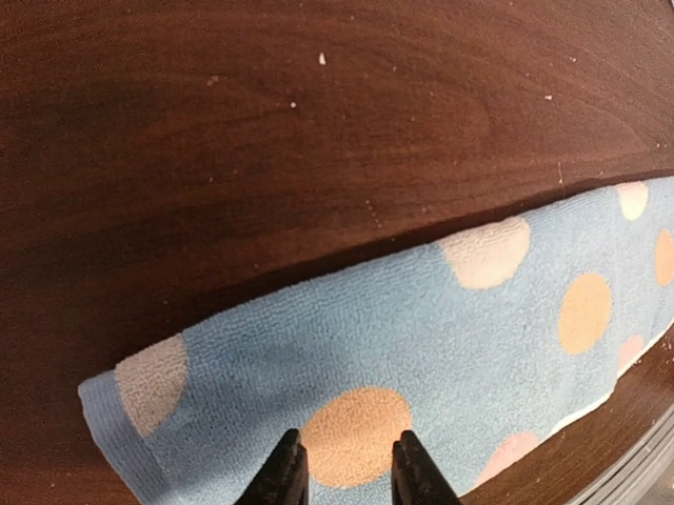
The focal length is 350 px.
Estimate how far pixel (240,64) lies from pixel (494,193) in the physical scene. Answer in millimeters. Answer in a sentence. The Euclidean distance from pixel (494,193) to pixel (240,64) measures 112 millimeters.
How far is pixel (556,241) from where the picture was taken? Answer in millimeters. Answer in a sentence. The image puts pixel (556,241) at a depth of 150 millimeters.
Distance of pixel (424,371) relative to pixel (618,291)? Answer in millimeters. Answer in a sentence. The direct distance between pixel (618,291) and pixel (424,371) works out to 149 millimeters.
How far is it from pixel (556,241) over to pixel (270,164)? Answer in millimeters. Answer in a sentence. Pixel (556,241) and pixel (270,164) are 134 millimeters apart.
delta depth pixel (494,193) vs pixel (92,125)? Answer in millimeters. Answer in a sentence. Depth-wise, pixel (494,193) exceeds pixel (92,125) by 52 millimeters.
Which is closer to the camera if you compare pixel (618,291) and pixel (240,64)? Answer in a sentence. Between pixel (240,64) and pixel (618,291), the nearer to the camera turns out to be pixel (240,64).
does pixel (424,371) sit further than 51 millimeters away from the lens
Answer yes or no. yes
How far back from the lens is pixel (270,164)? Answer in millimeters. Answer in a sentence. In this image, the depth of pixel (270,164) is roughly 110 millimeters.
